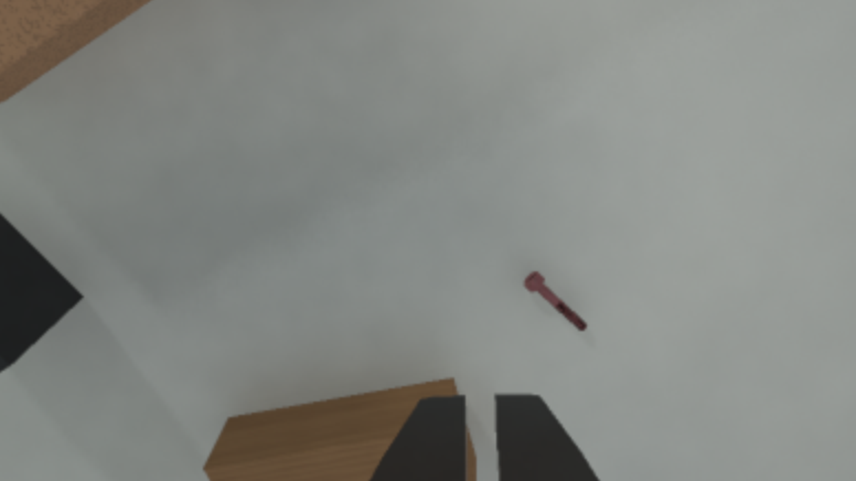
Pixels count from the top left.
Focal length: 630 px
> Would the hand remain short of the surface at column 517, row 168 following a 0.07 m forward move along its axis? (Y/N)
Y
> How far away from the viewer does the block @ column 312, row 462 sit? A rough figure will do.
0.18 m
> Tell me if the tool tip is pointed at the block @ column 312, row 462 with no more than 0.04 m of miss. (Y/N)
N
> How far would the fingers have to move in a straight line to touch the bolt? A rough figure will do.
0.10 m
